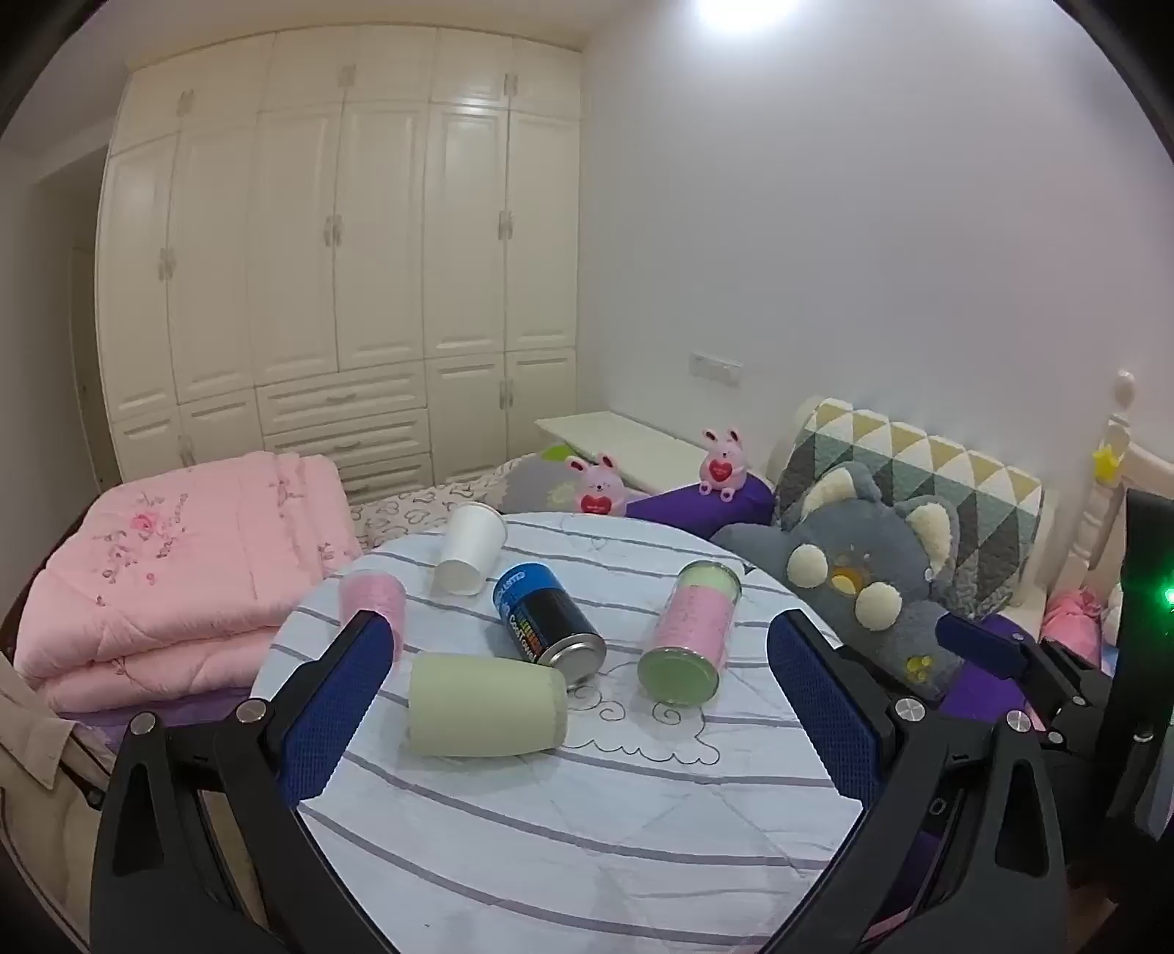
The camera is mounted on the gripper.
Q1. Is the claim 'the small pink cup at <376, 591> is not on the right side of the photo' correct?
A1. Yes

Q2. If the two vertical halves of the frame changed places, would the small pink cup at <376, 591> be found to the right of the centre line?
A2. Yes

